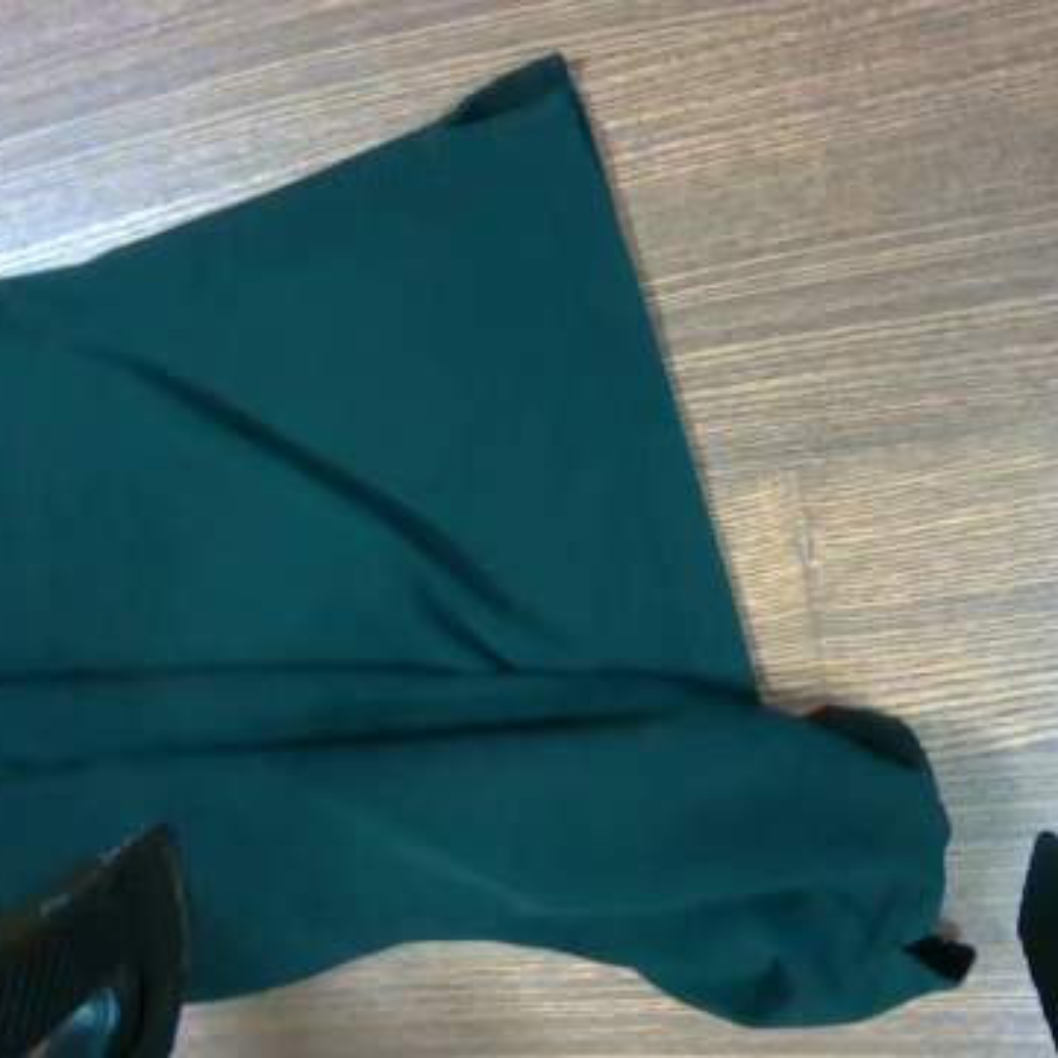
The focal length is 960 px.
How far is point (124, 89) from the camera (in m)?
0.353
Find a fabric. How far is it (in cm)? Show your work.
Position in the image: (210, 542)
Endpoints: (309, 177), (328, 968)
Size in the image = √((328 - 309)² + (968 - 177)²) = 791 px
Actual size ≈ 28.6 cm
Distance = focal length · actual size / size in the image = 960 · 28.6 / 791 = 34.7 cm
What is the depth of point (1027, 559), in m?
0.302
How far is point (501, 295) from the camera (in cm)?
32.9
